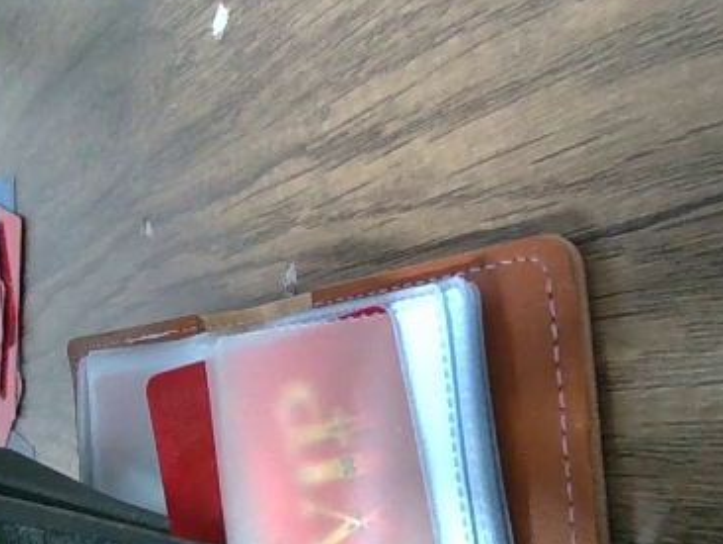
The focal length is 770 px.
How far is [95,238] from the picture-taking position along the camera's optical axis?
255 millimetres

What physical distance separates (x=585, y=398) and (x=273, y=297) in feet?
0.28

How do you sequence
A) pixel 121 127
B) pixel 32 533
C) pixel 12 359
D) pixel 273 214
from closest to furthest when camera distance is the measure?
pixel 32 533, pixel 273 214, pixel 121 127, pixel 12 359

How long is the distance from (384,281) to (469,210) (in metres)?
0.02

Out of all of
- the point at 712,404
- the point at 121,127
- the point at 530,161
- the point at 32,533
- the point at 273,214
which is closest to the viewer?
the point at 712,404

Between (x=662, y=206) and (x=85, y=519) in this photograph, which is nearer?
(x=662, y=206)

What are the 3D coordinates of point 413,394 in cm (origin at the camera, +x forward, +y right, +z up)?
(10.8, 0.7, -1.7)

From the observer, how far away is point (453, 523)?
0.341 feet

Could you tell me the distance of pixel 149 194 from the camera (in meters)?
0.22

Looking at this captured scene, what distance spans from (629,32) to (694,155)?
0.73 inches

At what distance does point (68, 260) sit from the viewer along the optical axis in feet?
0.91

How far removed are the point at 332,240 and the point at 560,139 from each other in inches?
2.19

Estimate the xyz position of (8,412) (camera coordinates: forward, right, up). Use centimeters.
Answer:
(34.5, -15.1, -6.1)

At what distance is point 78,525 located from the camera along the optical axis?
0.444ft

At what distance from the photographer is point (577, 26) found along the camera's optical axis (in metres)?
0.10

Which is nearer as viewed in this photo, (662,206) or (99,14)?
(662,206)

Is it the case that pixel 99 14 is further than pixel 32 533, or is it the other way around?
pixel 99 14

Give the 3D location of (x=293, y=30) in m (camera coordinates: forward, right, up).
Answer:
(0.159, -0.013, 0.048)

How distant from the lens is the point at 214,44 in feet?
0.61

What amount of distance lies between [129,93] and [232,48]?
0.206 ft

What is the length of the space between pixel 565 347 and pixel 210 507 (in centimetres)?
7.3

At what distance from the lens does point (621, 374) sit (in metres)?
0.09

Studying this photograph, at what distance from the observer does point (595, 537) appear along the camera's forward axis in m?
0.09
